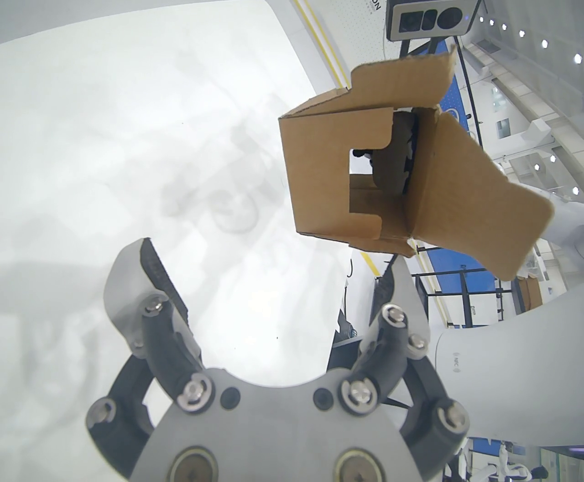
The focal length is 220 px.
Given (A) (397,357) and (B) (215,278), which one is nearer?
(A) (397,357)

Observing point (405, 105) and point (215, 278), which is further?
point (215, 278)

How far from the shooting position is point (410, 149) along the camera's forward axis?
0.459 feet

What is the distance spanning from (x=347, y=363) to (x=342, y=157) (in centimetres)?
70.7

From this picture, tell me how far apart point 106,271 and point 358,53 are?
123.18 inches

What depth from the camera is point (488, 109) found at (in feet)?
12.434

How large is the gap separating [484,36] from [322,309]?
6.953 m

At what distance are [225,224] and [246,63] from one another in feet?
1.014

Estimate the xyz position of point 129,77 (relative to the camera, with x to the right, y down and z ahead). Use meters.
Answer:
(-0.162, -0.182, 0.223)

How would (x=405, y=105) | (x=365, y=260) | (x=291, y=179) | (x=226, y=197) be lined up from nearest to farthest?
(x=405, y=105) → (x=291, y=179) → (x=226, y=197) → (x=365, y=260)

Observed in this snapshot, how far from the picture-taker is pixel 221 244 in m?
0.284

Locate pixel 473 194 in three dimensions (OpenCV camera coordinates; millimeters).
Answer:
(82, -21, 88)

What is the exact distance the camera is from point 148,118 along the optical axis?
0.234 metres

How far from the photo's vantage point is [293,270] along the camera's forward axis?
0.392 metres

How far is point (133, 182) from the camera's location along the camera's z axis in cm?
21.5

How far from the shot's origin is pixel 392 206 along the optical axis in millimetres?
167

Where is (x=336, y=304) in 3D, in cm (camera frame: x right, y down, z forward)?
(13.0, 13.6, 49.5)

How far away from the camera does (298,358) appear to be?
1.198 feet

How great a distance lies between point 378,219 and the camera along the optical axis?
14.1cm

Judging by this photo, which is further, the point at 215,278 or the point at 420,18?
the point at 215,278

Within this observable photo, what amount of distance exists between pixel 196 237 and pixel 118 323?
0.193 metres

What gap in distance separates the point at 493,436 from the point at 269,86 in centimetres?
78.0

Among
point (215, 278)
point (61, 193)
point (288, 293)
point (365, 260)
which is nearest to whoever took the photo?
point (61, 193)
